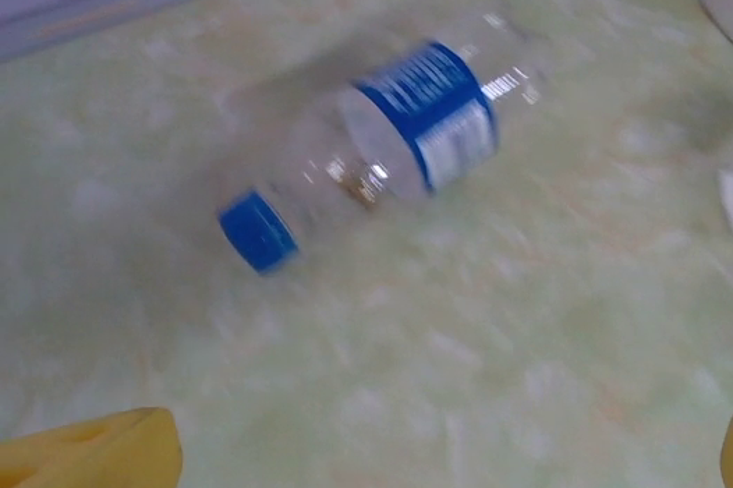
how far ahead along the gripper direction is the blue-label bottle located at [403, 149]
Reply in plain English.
It's 5.2 in.
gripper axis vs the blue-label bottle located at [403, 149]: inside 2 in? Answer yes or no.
yes
